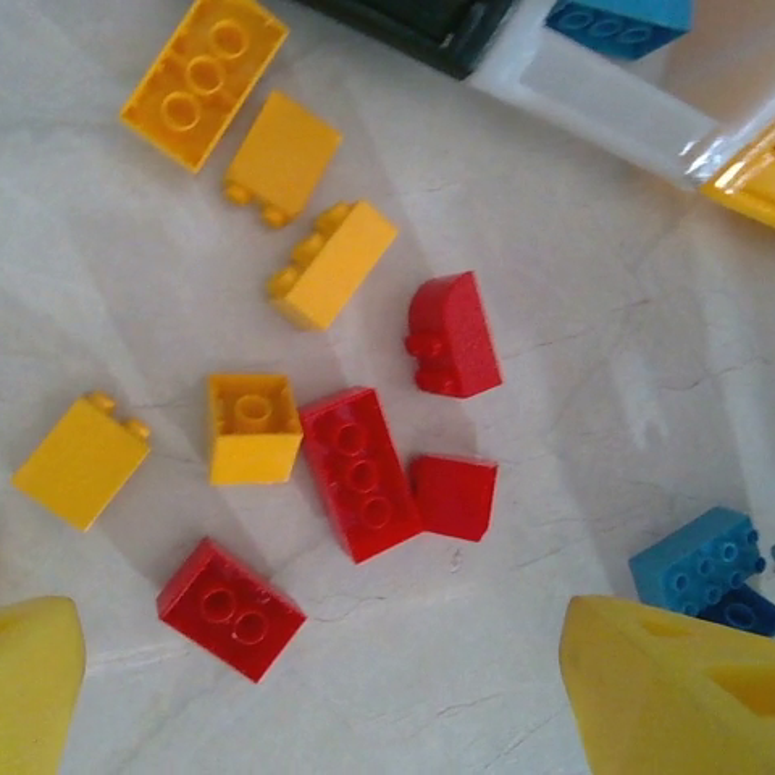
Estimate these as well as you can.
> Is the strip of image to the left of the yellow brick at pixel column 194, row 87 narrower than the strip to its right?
yes
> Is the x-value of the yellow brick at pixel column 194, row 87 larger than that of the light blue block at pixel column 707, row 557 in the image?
no
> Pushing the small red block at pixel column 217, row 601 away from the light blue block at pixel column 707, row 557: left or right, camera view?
left
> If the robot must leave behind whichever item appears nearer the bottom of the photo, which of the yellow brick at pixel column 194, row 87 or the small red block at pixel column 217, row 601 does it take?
the yellow brick
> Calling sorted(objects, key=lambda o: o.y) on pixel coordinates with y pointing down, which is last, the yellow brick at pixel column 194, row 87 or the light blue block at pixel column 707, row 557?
the light blue block
